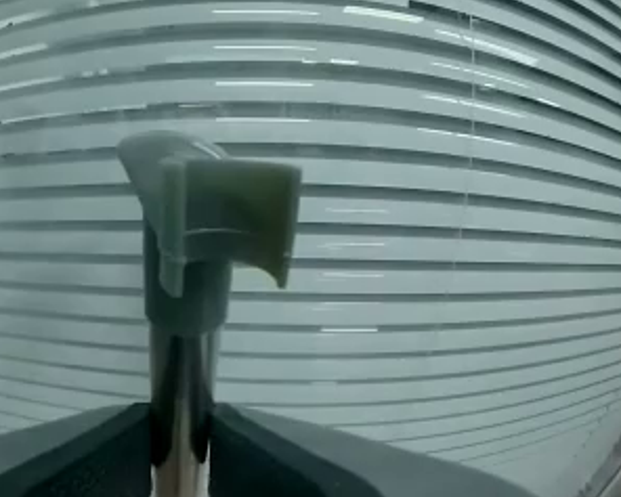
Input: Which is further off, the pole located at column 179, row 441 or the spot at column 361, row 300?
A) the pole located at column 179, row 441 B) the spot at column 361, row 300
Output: B)
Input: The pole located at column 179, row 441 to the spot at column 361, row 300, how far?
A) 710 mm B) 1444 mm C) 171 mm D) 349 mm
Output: C)
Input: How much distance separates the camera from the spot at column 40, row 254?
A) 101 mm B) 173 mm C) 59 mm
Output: B)
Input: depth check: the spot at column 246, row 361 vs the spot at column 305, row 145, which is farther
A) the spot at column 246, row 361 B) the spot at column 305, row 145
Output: A)
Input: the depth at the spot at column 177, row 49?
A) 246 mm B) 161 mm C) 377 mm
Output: B)
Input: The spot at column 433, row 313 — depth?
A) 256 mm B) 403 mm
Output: A)
